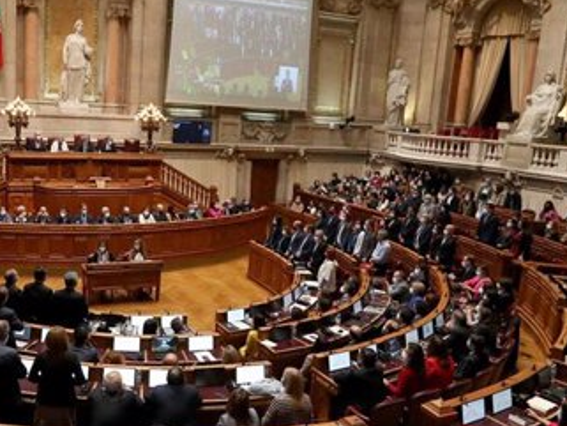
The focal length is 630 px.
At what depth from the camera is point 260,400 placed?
5.71m

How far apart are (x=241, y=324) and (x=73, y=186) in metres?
8.08

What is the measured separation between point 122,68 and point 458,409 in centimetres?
1540

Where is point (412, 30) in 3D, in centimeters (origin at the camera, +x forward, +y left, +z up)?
(2221, -419, 610)

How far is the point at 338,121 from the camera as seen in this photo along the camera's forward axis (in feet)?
73.1

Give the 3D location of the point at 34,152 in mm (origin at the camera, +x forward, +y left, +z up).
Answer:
(14925, 6165, 1493)

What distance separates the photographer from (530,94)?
1769cm

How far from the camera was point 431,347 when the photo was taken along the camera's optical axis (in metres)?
6.11

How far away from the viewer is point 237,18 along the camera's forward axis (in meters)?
19.3

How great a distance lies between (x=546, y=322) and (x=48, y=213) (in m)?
10.3

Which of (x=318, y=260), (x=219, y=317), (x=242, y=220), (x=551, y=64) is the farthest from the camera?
(x=551, y=64)

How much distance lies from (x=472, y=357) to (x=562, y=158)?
32.4 ft

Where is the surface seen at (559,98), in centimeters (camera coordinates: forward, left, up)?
(1714, -674, 287)

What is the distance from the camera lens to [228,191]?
20021 millimetres

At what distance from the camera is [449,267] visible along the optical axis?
12.4 meters

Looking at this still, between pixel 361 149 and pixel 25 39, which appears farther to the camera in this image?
pixel 361 149

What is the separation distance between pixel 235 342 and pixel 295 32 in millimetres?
14841

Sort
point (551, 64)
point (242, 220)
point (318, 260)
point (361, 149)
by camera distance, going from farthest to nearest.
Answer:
point (361, 149)
point (551, 64)
point (242, 220)
point (318, 260)

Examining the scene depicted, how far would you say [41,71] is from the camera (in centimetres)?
1733

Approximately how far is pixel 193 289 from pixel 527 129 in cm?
973

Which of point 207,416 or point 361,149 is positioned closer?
point 207,416

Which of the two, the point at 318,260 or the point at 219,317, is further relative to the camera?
the point at 318,260

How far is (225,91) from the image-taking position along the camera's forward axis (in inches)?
763
